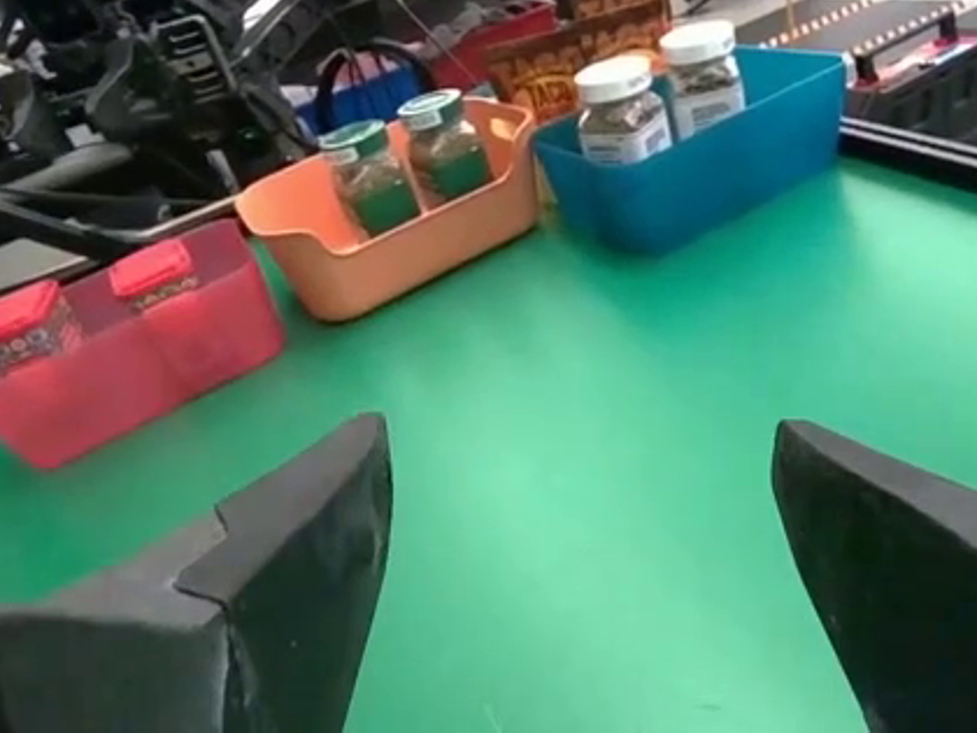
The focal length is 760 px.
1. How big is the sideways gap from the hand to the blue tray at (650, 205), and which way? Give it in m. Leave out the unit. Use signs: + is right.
+0.068
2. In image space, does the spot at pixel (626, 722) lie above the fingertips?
no
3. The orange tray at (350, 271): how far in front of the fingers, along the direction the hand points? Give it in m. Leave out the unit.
0.367
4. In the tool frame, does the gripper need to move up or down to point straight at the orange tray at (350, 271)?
down
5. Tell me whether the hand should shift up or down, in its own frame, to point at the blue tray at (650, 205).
down
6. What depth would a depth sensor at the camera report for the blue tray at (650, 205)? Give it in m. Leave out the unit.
0.446
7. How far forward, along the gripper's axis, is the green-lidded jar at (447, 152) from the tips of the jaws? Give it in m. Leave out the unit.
0.409
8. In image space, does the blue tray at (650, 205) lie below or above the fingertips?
above
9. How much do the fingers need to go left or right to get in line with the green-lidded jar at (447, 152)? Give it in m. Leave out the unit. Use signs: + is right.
-0.056
